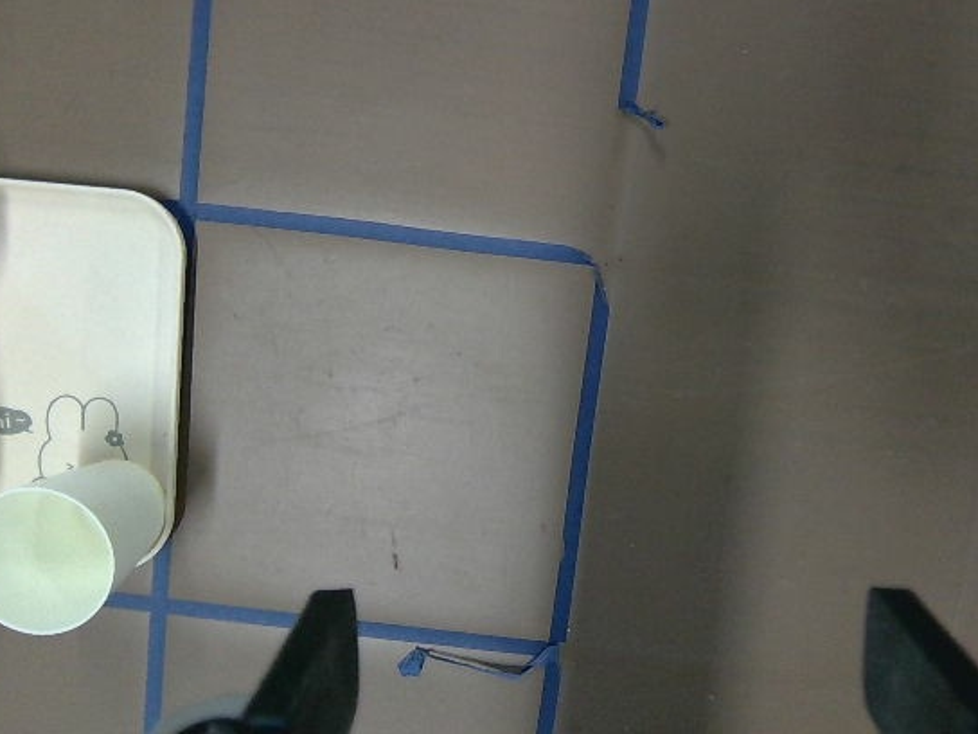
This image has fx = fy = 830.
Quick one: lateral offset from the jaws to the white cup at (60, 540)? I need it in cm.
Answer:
left: 29.8 cm
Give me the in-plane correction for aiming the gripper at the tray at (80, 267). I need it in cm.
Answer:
left: 28.6 cm, up: 4.3 cm
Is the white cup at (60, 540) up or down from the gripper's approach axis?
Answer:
down
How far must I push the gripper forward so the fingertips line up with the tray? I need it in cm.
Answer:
32.0 cm
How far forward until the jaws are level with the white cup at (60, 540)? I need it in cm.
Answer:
30.2 cm
